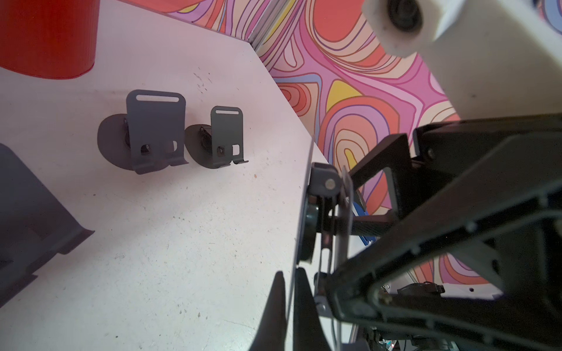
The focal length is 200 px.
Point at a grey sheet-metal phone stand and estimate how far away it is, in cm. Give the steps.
Position in the image: (227, 121)
Opposite edges: (211, 110), (217, 168)
Apparent span = √((217 - 211)² + (168 - 110)²) = 58 px
Actual span ≈ 8.0 cm
Depth = focal length × actual span / apparent span = 200 × 8.0 / 58 = 27.6 cm
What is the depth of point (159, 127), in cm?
22.3
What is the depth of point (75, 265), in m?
0.174
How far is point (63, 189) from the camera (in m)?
0.191
